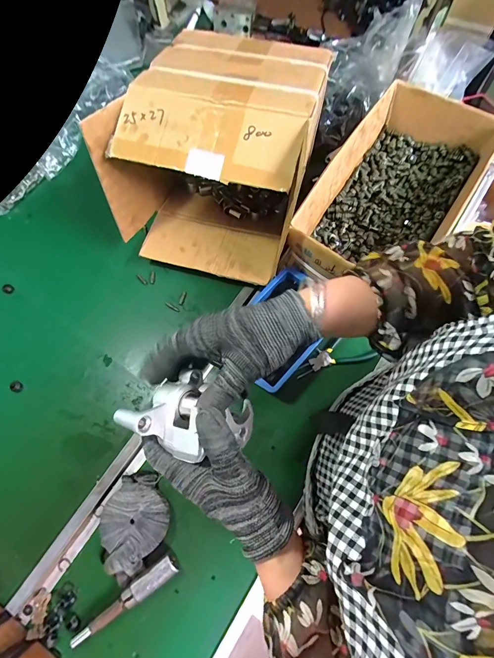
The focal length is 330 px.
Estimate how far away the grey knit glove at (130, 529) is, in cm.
51.3
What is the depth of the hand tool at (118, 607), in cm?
47.9
